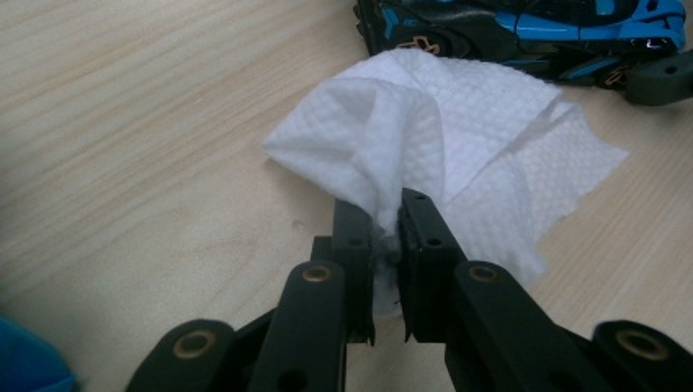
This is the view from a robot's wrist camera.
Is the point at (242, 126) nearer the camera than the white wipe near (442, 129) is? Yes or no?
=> No
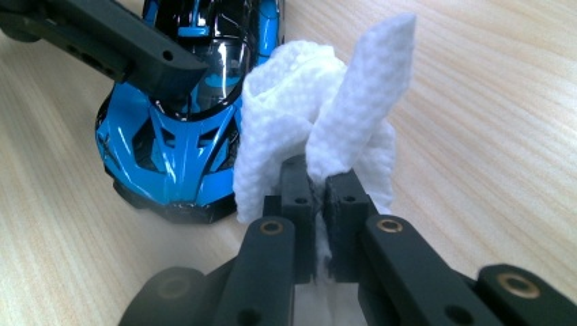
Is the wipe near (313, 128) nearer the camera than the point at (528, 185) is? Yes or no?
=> Yes
